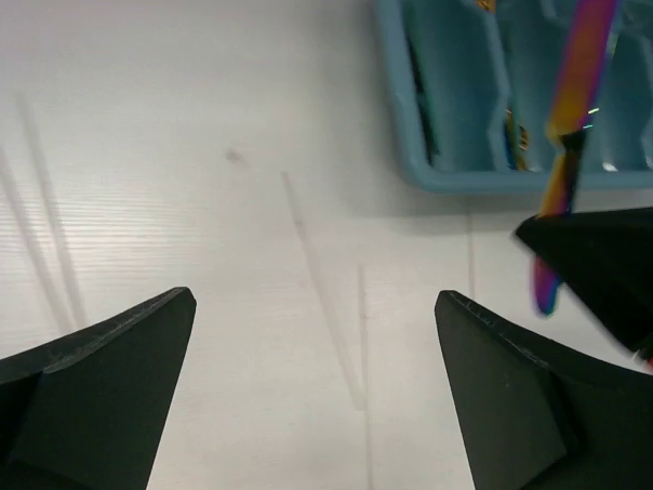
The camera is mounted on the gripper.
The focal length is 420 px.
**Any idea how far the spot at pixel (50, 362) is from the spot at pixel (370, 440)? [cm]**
About 35.6 cm, straight-line.

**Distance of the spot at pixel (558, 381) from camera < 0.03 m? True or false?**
False

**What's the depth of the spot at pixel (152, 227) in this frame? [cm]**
The spot at pixel (152, 227) sits about 35.9 cm away.

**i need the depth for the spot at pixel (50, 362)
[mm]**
Roughly 82 mm from the viewpoint.

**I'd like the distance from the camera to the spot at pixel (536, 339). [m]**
Depth: 0.096 m.

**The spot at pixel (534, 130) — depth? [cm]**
I'd say 51.1 cm.

